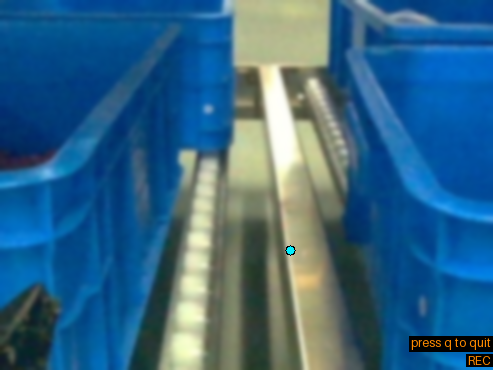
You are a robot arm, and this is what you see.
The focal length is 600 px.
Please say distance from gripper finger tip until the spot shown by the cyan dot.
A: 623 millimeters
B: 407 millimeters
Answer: B
